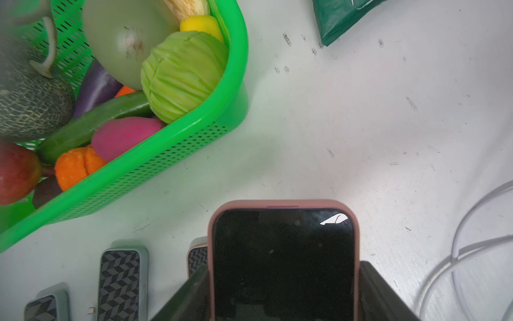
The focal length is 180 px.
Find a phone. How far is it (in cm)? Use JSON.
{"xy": [284, 254], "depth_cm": 8.3}
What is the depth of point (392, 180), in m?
0.19
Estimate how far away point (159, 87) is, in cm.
15.2
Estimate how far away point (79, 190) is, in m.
0.16
